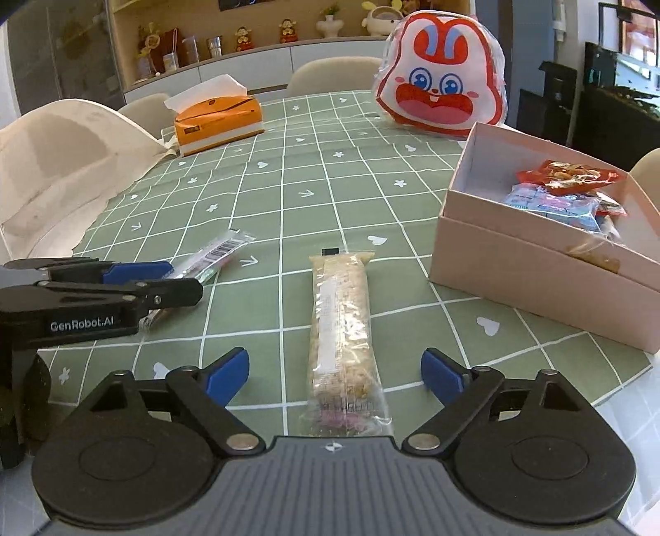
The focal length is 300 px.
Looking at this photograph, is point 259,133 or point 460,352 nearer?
point 460,352

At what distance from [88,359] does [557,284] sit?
320mm

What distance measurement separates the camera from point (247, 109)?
1.513 feet

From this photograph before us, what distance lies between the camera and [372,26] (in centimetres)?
106.4

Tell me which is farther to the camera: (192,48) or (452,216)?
(192,48)

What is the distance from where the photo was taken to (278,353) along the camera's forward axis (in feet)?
0.55

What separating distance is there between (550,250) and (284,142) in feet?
1.34

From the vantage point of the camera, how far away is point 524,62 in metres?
1.81

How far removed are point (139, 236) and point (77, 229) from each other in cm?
15.5

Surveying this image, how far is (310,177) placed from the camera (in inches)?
13.11

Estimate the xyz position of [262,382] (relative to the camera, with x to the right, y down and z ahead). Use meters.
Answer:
(-0.039, 0.056, 0.155)

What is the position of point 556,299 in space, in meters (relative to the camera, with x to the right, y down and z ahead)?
(0.137, 0.013, 0.154)

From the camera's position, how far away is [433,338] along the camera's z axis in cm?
16.6

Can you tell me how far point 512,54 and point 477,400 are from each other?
10.482ft

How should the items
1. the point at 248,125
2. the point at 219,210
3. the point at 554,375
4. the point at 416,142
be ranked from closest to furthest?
the point at 554,375
the point at 219,210
the point at 416,142
the point at 248,125

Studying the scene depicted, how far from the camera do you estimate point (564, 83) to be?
51.89 inches

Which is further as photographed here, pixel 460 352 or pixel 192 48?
pixel 192 48

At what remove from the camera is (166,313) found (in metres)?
0.20

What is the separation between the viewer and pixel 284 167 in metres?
0.36

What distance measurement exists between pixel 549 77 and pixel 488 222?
2343mm

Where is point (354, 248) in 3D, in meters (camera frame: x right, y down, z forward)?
(0.014, -0.022, 0.232)

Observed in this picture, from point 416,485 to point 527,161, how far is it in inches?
13.33

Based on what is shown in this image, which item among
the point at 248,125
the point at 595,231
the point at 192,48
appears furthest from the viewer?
the point at 192,48
